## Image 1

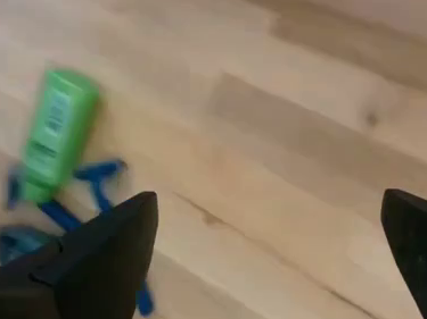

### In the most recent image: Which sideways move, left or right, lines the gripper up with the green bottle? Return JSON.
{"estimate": "left"}

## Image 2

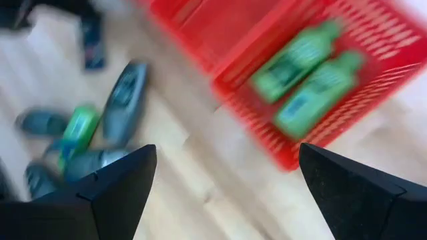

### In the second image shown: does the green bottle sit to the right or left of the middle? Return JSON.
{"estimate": "right"}

